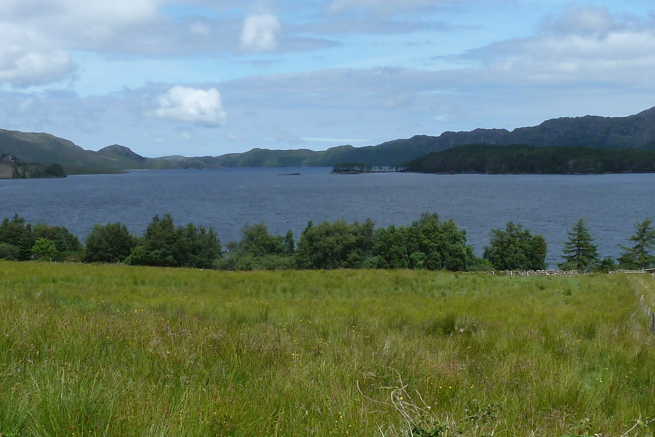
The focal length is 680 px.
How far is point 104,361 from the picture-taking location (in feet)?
24.0

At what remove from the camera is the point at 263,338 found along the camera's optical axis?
947 cm

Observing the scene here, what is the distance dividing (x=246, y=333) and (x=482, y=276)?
920 inches

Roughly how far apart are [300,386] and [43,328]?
3724mm

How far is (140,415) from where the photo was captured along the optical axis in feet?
16.6

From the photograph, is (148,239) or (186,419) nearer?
(186,419)

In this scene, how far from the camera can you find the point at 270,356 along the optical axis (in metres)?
8.28

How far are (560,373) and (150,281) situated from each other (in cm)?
1693

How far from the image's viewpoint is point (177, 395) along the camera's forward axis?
6.23m

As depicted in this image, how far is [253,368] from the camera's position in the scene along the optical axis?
7538mm

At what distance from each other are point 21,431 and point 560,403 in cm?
553

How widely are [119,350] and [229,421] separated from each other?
3052 millimetres

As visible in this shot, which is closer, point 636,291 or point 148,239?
point 636,291

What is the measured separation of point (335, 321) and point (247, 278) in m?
13.1

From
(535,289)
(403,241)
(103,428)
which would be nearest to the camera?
(103,428)

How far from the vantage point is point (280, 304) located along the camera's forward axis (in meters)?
16.1

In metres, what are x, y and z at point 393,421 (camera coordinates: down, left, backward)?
(1.78, -0.55, -6.04)

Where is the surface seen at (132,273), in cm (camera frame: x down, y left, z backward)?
(219, 767, -2589)

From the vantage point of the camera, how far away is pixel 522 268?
231ft

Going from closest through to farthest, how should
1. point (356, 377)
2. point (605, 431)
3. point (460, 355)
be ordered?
point (605, 431)
point (356, 377)
point (460, 355)

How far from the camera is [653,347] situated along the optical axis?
36.9ft

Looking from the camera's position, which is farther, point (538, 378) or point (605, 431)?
point (538, 378)

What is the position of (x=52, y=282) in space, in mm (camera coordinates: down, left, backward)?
(2003, 8571, -20286)
